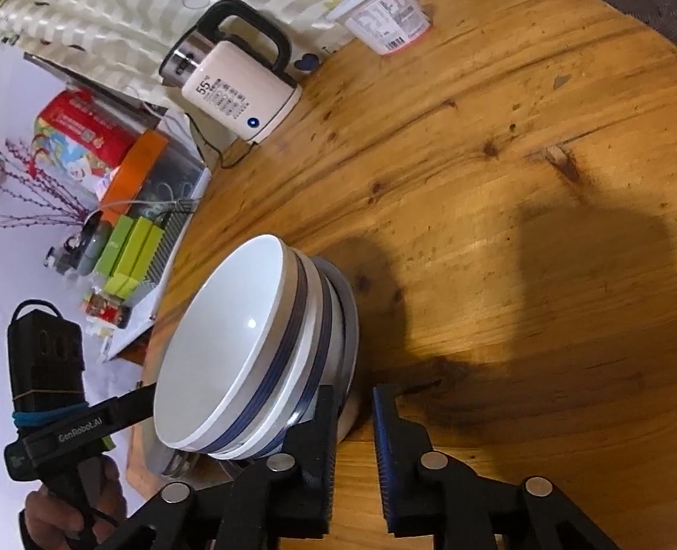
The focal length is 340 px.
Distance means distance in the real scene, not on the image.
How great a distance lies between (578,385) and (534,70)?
21.6 cm

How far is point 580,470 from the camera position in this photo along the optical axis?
0.083m

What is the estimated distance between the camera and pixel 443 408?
0.136 metres

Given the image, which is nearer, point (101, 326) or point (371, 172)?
point (371, 172)

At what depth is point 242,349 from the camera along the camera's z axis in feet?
0.616

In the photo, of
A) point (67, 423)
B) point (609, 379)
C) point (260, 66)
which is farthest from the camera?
point (260, 66)

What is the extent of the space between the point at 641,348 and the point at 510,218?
90 millimetres

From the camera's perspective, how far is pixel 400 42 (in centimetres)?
34.2

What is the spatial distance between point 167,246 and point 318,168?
1.741ft

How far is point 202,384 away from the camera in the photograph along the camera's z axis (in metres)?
0.177

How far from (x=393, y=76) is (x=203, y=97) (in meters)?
0.342

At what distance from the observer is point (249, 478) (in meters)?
0.067

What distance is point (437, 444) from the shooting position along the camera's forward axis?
5.07 inches

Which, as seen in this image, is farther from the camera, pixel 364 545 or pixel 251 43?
pixel 251 43

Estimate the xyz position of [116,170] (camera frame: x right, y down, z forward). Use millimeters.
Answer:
(-567, -280, 712)

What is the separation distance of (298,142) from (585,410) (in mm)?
420

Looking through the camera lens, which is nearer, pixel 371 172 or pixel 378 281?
pixel 378 281

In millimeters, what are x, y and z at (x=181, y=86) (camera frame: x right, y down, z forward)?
(-276, -336, 488)

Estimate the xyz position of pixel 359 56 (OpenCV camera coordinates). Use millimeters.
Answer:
(30, -343, 452)

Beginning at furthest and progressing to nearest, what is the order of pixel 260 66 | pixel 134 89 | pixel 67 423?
pixel 134 89 → pixel 260 66 → pixel 67 423

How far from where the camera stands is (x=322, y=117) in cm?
40.6

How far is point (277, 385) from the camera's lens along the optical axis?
0.116 meters

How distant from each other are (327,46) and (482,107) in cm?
49.6
